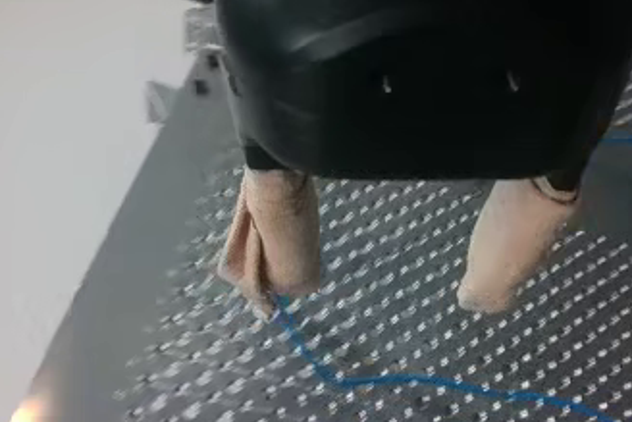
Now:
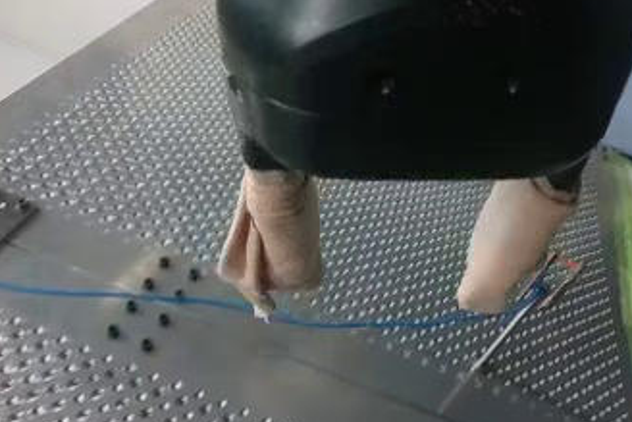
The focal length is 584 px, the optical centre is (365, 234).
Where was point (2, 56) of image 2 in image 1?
out of view
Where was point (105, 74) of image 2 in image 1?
out of view
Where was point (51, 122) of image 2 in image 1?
out of view
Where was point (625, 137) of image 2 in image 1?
out of view
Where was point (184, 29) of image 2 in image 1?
out of view
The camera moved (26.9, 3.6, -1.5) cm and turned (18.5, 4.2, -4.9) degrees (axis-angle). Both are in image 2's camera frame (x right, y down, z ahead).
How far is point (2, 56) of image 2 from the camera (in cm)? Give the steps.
Same point in image 1: out of view, so can't triangulate
Estimated depth ≈ 175.5 cm
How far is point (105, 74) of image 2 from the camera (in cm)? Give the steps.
Same point in image 1: out of view, so can't triangulate
Estimated depth ≈ 74.3 cm
